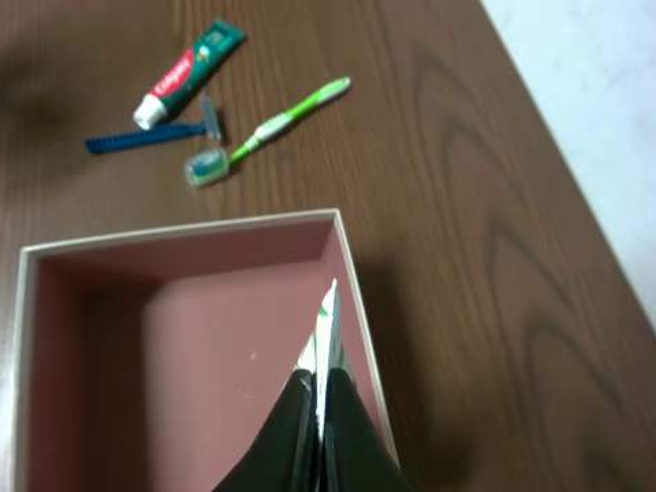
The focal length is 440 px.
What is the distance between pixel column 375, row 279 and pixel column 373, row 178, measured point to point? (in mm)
About 97 millimeters.
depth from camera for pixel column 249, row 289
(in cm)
About 35.0 centimeters.
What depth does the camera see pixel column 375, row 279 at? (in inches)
About 14.6 inches.
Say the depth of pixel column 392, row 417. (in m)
About 0.333 meters.
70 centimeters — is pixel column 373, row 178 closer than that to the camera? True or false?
True.
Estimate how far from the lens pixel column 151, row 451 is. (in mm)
About 299 millimeters.
